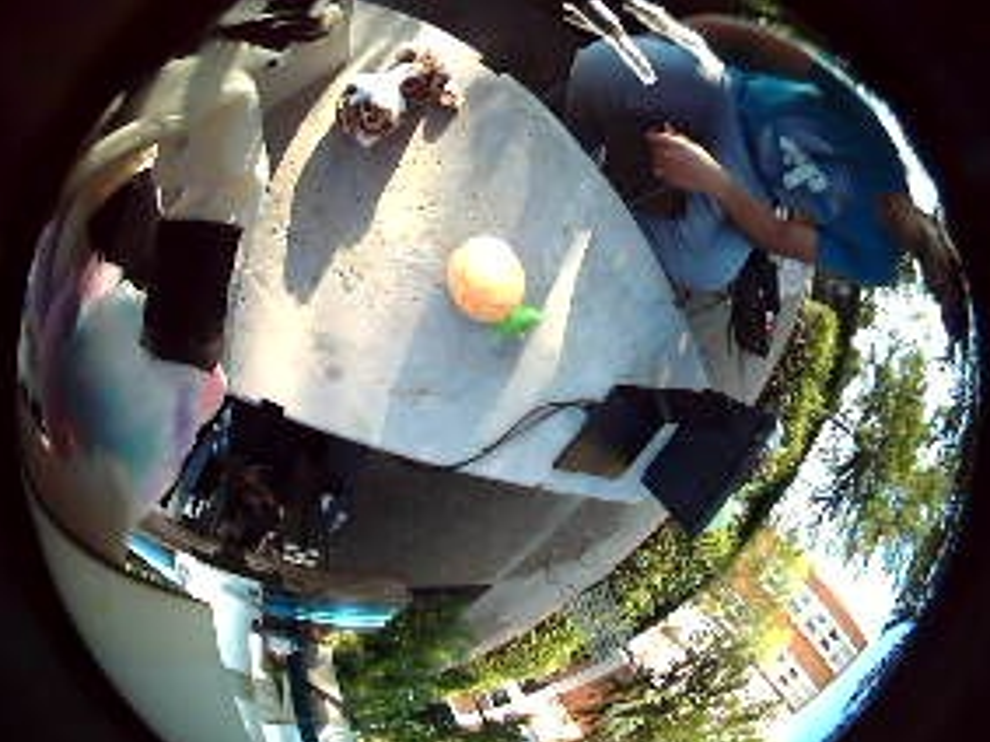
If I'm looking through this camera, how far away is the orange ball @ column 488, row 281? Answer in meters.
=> ~0.28 meters
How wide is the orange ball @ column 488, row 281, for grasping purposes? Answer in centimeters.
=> ~8 centimeters
